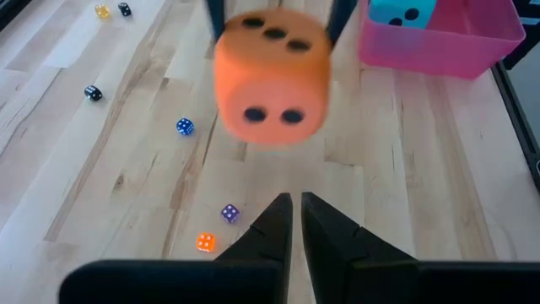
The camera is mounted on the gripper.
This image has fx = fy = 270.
> If the teal die at (407,13) stays put and the orange die at (207,237) is nudged sideways toward it, is the orange die at (207,237) nudged right or left?
Right.
> Would it be wrong to deny that the orange die at (207,237) is to the right of the teal die at (407,13), from the camera's perspective?
No.
> If this image were a map with north pointing down, which of the orange die at (207,237) or the teal die at (407,13) would lie further north?
The orange die.
> If the robot must leave behind whichever item appears nearer the bottom of the photo, which of the teal die at (407,13) or the orange die at (207,237) does it take?
The teal die.
